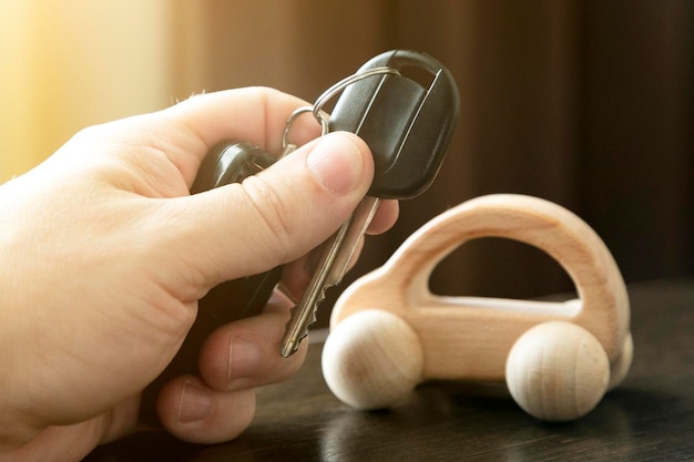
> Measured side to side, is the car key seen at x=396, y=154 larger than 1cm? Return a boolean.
true
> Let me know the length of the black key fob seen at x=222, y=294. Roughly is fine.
My estimate is 7cm.
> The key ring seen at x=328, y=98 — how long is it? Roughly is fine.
Probably 3cm.
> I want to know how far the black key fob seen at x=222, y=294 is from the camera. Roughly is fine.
The camera is 32cm from the black key fob seen at x=222, y=294.
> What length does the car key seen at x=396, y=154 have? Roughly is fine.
Roughly 8cm at its longest.
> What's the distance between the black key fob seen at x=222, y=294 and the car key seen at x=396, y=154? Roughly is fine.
Roughly 6cm in a straight line.
